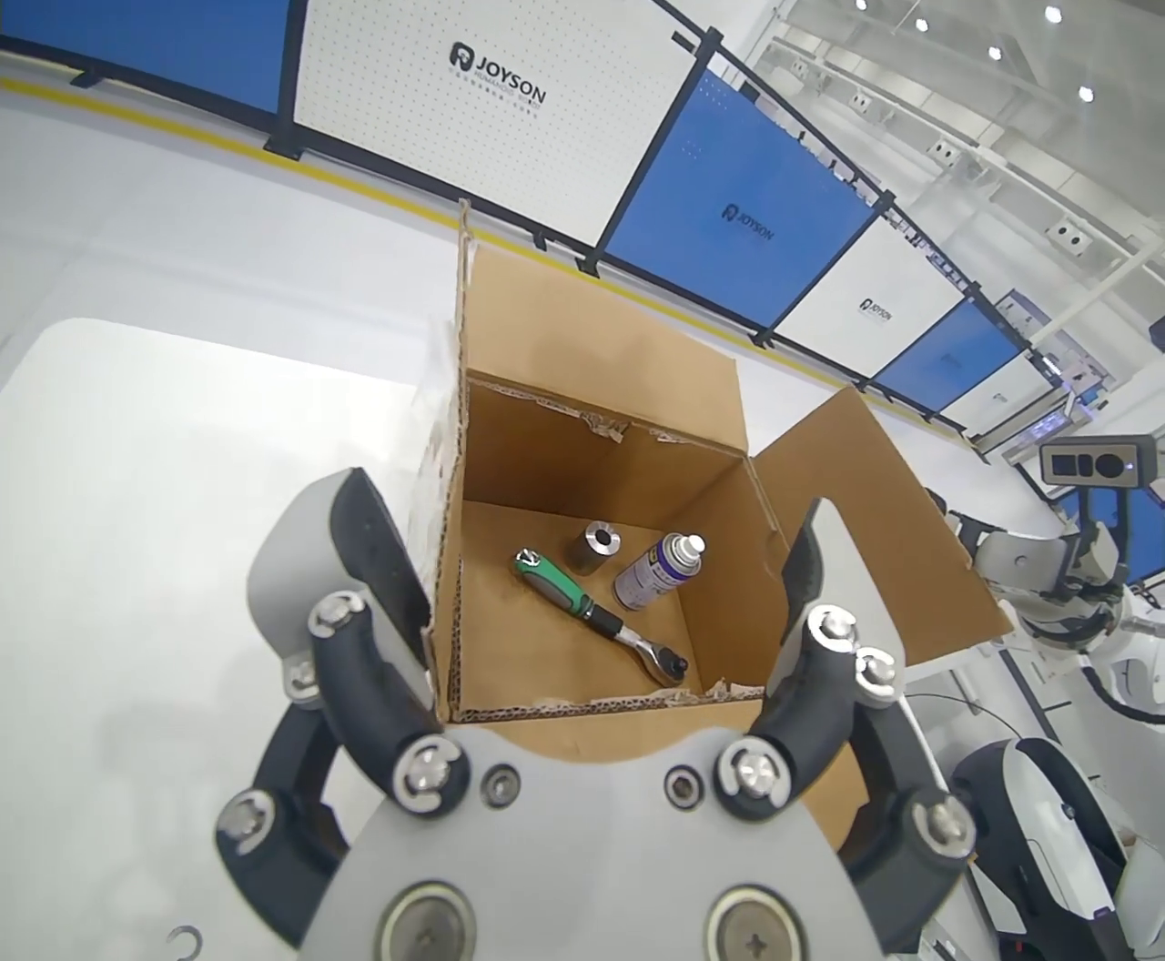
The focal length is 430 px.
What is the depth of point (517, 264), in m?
0.38
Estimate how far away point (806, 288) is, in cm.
290.6
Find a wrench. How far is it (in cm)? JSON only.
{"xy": [589, 612], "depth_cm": 42.1}
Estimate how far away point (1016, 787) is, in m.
1.23
